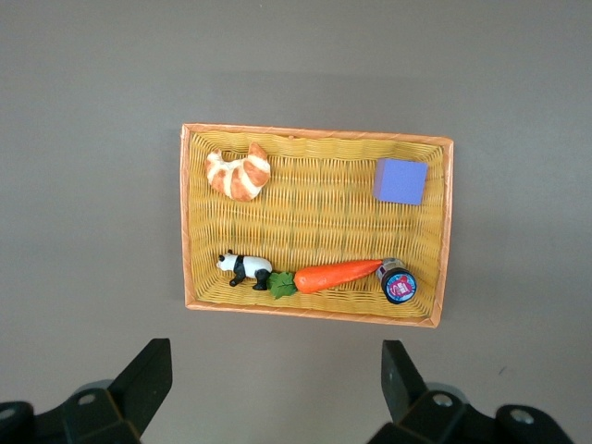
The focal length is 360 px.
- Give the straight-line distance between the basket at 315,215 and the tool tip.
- Roughly 0.430 m
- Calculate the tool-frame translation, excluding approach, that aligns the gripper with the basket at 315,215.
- Right 0.037 m / up 0.043 m
